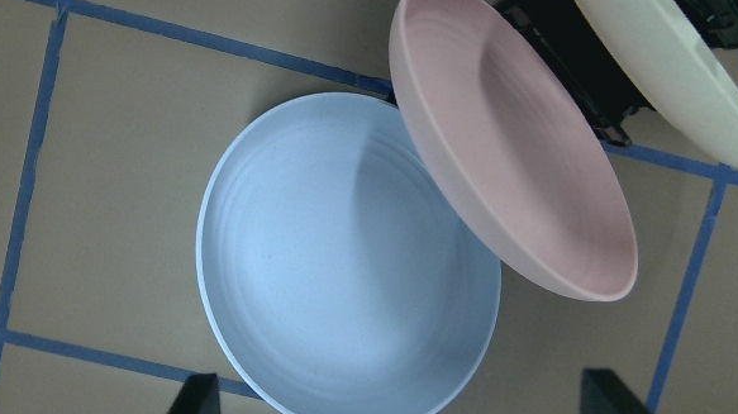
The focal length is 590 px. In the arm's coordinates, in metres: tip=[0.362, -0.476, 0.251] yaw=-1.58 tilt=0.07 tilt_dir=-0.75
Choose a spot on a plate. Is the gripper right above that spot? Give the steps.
Plate: pixel (351, 289)
Spot straight below the gripper: (356, 241)
Offset right in the image ≈ -0.005 m
Offset up in the image ≈ -0.030 m
Image right, in the arm's axes = (cos(yaw), sin(yaw)) = (cos(-1.58), sin(-1.58)) = (-0.009, -1.000)
Image up, in the arm's axes = (-sin(yaw), cos(yaw)) = (1.000, -0.009)
Move = offset right × image right + offset up × image up = -0.005 × (-0.009, -1.000) + (-0.030) × (1.000, -0.009) = (-0.030, 0.005) m
Goal = tip + move = (0.362, -0.476) + (-0.030, 0.005) = (0.332, -0.471) m
Length of the move = √((-0.030)² + 0.005²) = 0.030 m
Lined up (within 0.02 m)? 0.030 ≥ 0.02, so no
